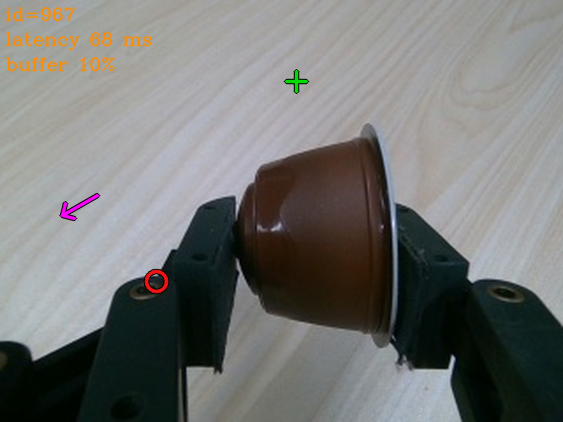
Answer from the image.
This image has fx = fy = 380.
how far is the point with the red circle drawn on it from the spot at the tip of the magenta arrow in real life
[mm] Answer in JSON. {"value_mm": 131}
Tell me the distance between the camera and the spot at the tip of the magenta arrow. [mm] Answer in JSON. {"value_mm": 177}
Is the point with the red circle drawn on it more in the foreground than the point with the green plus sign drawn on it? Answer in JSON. {"value": true}
